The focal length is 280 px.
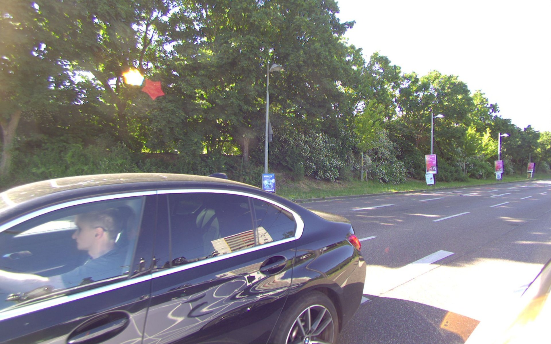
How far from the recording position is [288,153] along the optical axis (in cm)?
1956

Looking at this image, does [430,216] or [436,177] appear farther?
[436,177]

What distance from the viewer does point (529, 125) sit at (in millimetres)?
49205

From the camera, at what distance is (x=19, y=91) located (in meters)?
9.62

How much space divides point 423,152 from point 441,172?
9.04 ft

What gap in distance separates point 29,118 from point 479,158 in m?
49.8

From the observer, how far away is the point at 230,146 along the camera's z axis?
851 inches

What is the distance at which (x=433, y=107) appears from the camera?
29754 mm

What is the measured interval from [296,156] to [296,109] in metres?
5.46

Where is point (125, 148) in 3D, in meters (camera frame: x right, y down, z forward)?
(-7.52, -0.98, 14.69)

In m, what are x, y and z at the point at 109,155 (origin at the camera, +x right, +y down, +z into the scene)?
(-7.47, -0.60, 13.11)

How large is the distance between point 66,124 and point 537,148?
6467 centimetres

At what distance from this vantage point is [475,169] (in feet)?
130

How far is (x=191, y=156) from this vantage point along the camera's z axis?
536 inches

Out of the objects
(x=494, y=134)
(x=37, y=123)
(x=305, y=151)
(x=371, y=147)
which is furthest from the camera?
(x=494, y=134)

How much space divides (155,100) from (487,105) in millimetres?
56523

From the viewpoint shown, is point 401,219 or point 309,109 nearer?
point 401,219

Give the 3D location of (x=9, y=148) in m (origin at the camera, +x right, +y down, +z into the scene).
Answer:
(-9.85, -0.72, 10.68)

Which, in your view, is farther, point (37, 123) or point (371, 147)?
point (371, 147)

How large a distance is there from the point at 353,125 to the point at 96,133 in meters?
20.3

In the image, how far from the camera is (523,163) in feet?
189

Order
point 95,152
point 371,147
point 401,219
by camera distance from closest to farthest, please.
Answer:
point 401,219
point 95,152
point 371,147

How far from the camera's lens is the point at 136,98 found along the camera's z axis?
1145 centimetres
